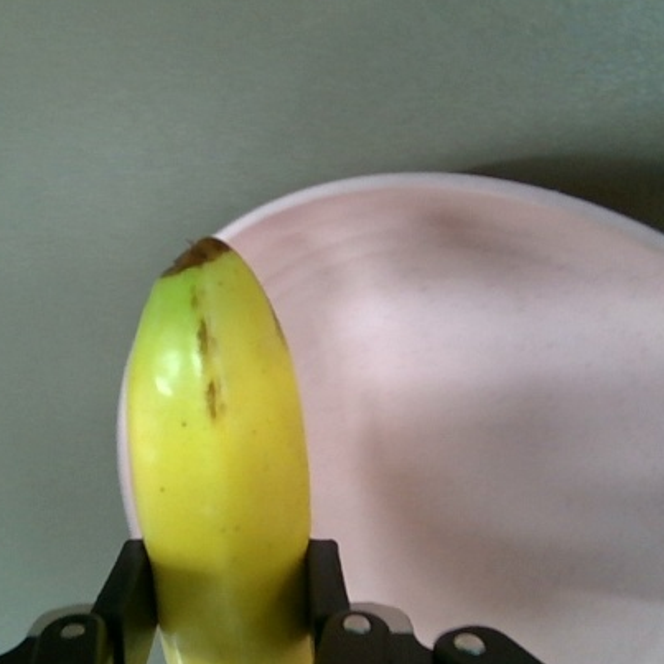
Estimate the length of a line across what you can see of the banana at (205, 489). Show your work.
Actual size ≈ 3.7 cm
Endpoints: (133, 494), (309, 482)
Apparent size = √((309 - 133)² + (494 - 482)²) = 176 px
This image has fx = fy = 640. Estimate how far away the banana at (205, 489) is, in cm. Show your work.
Distance = focal length · actual size / apparent size = 640 · 3.7 / 176 = 13.5 cm
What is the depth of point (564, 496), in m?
0.16
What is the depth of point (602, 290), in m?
0.14
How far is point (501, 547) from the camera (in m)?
0.17
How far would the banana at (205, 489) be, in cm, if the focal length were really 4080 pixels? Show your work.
Distance = focal length · actual size / apparent size = 4080 · 3.7 / 176 = 85.8 cm
